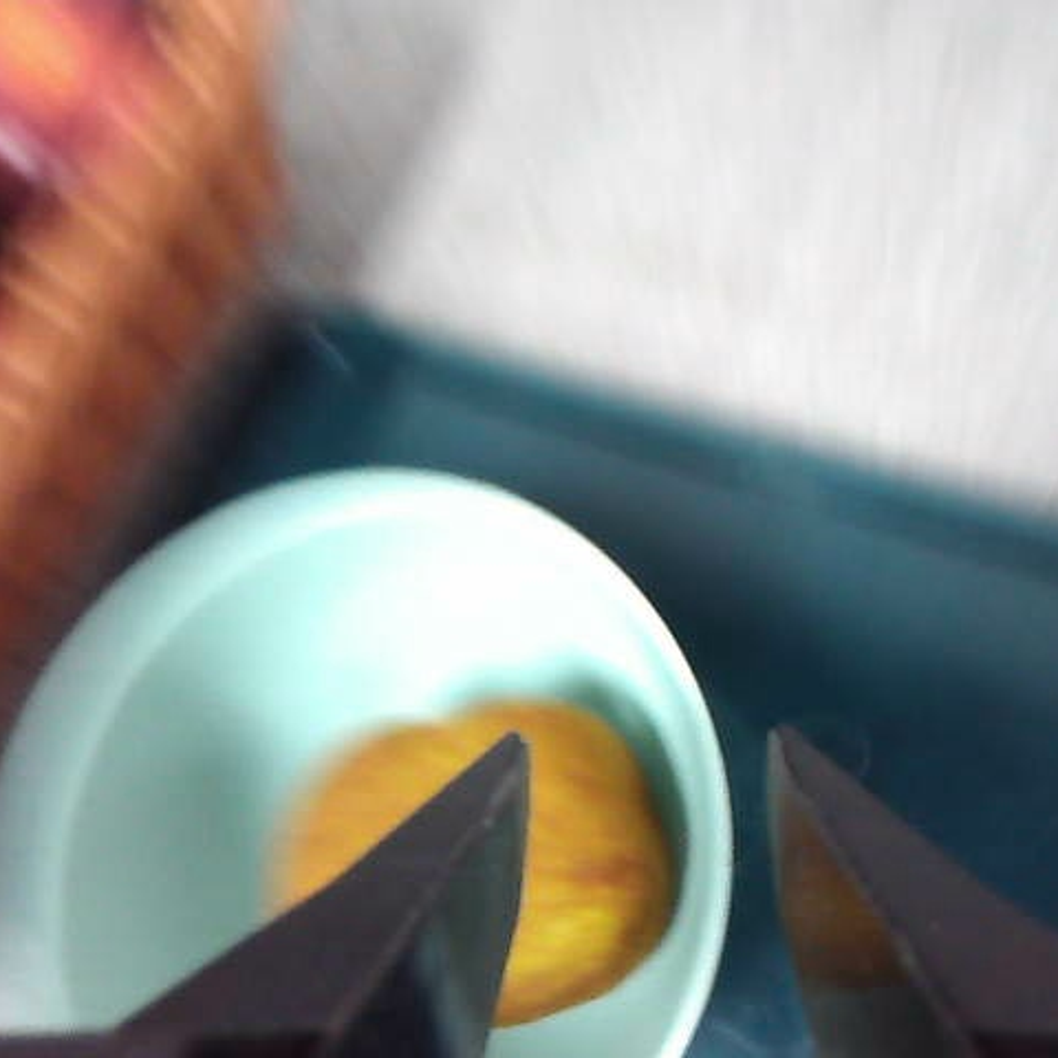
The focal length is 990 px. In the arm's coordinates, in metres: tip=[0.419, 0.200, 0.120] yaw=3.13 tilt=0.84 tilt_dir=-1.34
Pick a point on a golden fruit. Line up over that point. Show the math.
Golden fruit: pixel (594, 882)
Where the gripper would land: (701, 808)
Offset right in the picture ≈ -0.020 m
Offset up in the picture ≈ -0.009 m
Picture right, in the arm's axes = (cos(yaw), sin(yaw)) = (cos(3.13), sin(3.13)) = (-1.000, 0.012)
Picture up, in the arm's axes = (-sin(yaw), cos(yaw)) = (-0.012, -1.000)
Move = offset right × picture right + offset up × picture up = -0.020 × (-1.000, 0.012) + (-0.009) × (-0.012, -1.000) = (0.020, 0.009) m
Target = tip + move = (0.419, 0.200) + (0.020, 0.009) = (0.439, 0.209) m
Distance to move = √(0.020² + 0.009²) = 0.022 m
Lined up to begin with (within 0.02 m)? 0.022 ≥ 0.02, so no
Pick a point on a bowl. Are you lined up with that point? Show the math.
Bowl: pixel (254, 640)
Where the gripper would land: (701, 808)
Offset right in the picture ≈ -0.086 m
Offset up in the picture ≈ 0.035 m
Picture right, in the arm's axes = (cos(yaw), sin(yaw)) = (cos(3.13), sin(3.13)) = (-1.000, 0.012)
Picture up, in the arm's axes = (-sin(yaw), cos(yaw)) = (-0.012, -1.000)
Move = offset right × picture right + offset up × picture up = -0.086 × (-1.000, 0.012) + 0.035 × (-0.012, -1.000) = (0.086, -0.036) m
Target = tip + move = (0.419, 0.200) + (0.086, -0.036) = (0.505, 0.164) m
Distance to move = √(0.086² + (-0.036)²) = 0.093 m
Lined up (within 0.02 m)? 0.093 ≥ 0.02, so no
